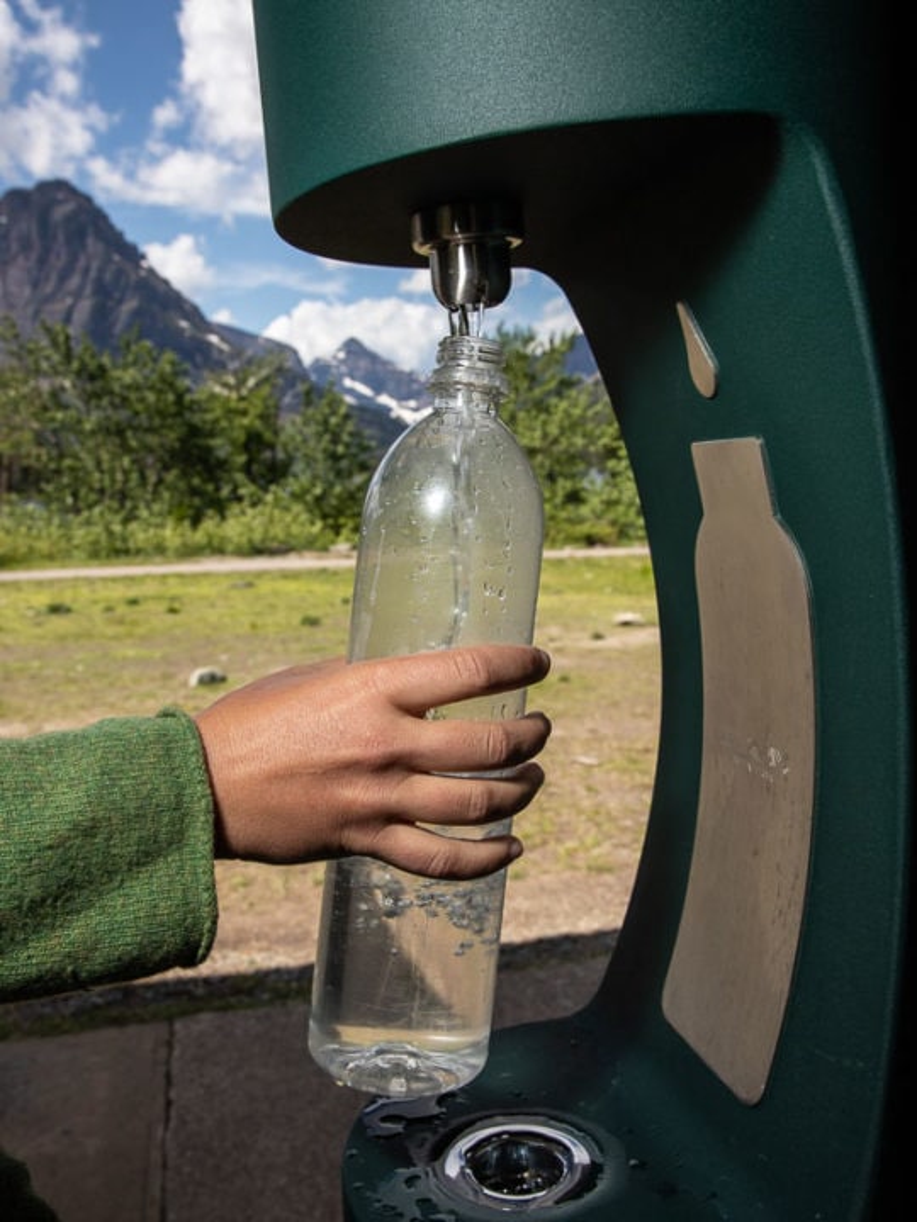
<question>distance from camera to the metal drain basin, in centimeters?</question>
<answer>Around 80.3 centimeters.</answer>
<question>Is the metal nozzle more than 10 centimeters wide, edge to edge? Yes or no?</question>
<answer>no</answer>
<question>Checking: how far is the small metal plate seen at <744, 774> from my camera right now, in centimeters?</question>
<answer>About 77.2 centimeters.</answer>
<question>Is the metal drain basin bigger than the small metal plate seen at <744, 774>, or the other way around?</question>
<answer>The small metal plate, at its longest.</answer>
